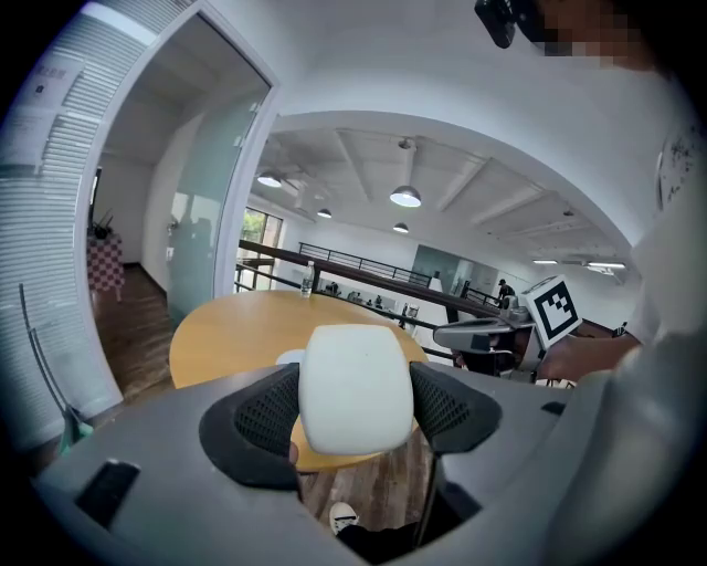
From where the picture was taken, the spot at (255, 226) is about 516.1 cm away.
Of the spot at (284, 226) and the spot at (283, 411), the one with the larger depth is the spot at (284, 226).
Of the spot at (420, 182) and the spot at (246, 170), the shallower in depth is the spot at (246, 170).
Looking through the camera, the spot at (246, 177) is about 104.5 cm away.
